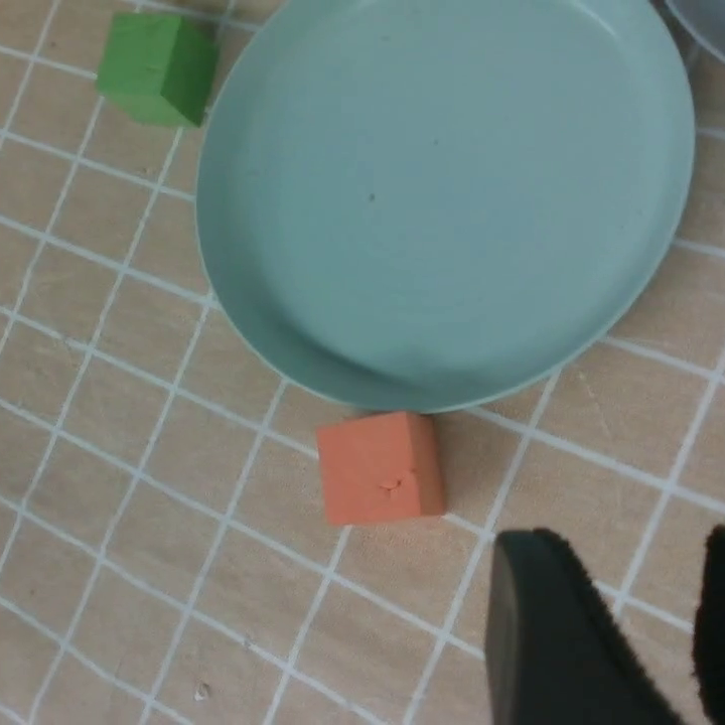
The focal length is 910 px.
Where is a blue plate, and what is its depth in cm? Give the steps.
Pixel: (448, 152)
Opposite edges: (197, 205), (683, 205)
Apparent size = 683 - 197 = 486 px
Actual size ≈ 18.3 cm
Depth = focal length * actual size / apparent size = 910 * 18.3 / 486 = 34.3 cm
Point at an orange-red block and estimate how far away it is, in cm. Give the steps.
Pixel: (381, 469)
Opposite edges: (321, 475), (438, 461)
Apparent size = sqrt((438 - 321)^2 + (475 - 461)^2) = 118 px
Actual size ≈ 4.3 cm
Depth = focal length * actual size / apparent size = 910 * 4.3 / 118 = 33.2 cm
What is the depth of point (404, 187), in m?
0.361
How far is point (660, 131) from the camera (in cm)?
31.6
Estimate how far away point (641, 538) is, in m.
0.307
